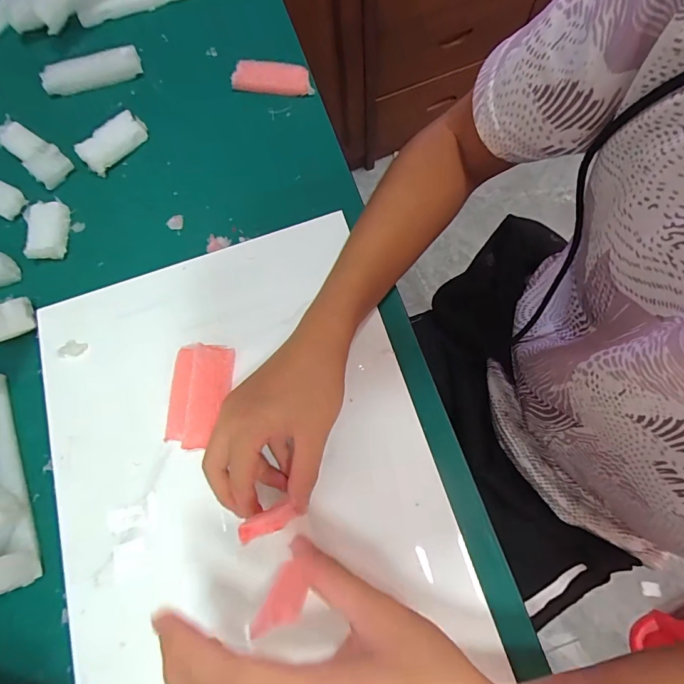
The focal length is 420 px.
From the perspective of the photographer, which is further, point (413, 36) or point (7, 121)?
point (413, 36)

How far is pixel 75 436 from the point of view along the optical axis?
1.150 feet

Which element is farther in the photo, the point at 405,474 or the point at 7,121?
the point at 7,121

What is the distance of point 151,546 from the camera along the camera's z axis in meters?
0.321

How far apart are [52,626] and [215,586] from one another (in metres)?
0.131

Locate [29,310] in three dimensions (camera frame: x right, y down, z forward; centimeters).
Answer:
(-28.2, -2.9, 37.5)

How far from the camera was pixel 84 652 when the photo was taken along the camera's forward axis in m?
0.306

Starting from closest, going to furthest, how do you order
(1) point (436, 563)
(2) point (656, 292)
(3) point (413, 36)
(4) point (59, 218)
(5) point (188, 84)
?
(2) point (656, 292) → (1) point (436, 563) → (4) point (59, 218) → (5) point (188, 84) → (3) point (413, 36)

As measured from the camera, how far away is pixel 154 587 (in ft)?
1.024

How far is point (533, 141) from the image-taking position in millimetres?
289

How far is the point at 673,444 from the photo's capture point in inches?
10.17

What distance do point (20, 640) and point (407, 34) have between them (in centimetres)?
109.2

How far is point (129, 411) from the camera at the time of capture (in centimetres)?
35.5

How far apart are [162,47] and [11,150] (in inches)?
7.65

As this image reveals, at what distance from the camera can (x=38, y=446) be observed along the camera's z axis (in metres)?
0.358

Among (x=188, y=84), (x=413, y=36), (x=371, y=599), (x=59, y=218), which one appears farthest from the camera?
(x=413, y=36)

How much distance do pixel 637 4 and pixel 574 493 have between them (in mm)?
392

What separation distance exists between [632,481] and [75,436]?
0.441m

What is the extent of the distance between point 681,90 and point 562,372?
17.8cm

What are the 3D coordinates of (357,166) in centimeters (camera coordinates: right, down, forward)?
(4.8, -53.0, 125.6)

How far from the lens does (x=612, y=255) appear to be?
0.263 m

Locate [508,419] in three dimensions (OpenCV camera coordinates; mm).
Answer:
(176, 82, 439)

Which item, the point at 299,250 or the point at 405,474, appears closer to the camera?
the point at 405,474
